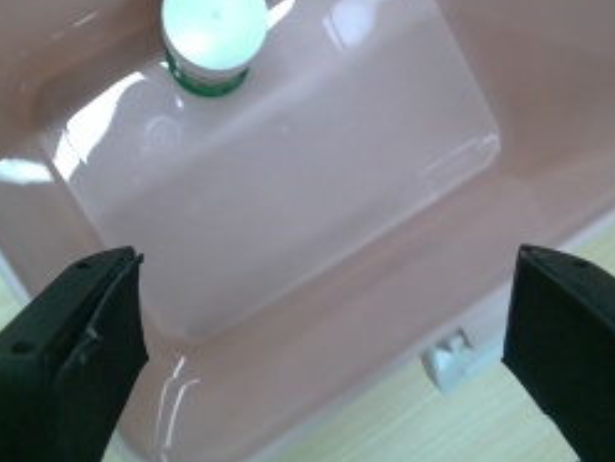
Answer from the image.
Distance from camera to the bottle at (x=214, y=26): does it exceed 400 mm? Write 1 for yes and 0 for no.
0

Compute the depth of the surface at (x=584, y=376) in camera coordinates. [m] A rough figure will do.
0.08 m

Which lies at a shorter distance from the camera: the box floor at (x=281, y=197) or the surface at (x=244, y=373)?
the surface at (x=244, y=373)

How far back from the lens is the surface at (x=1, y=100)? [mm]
219 mm

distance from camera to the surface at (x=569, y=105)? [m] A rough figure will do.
0.24 m

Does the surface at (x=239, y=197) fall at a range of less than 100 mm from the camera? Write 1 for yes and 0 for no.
0

